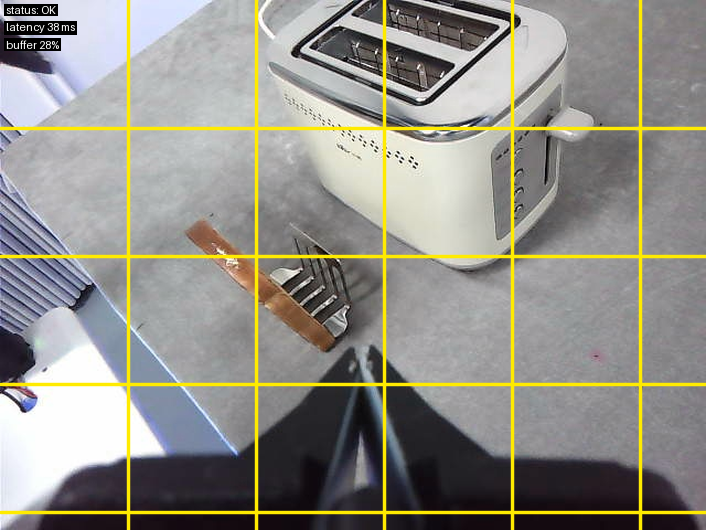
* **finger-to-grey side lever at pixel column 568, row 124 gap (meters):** 0.317
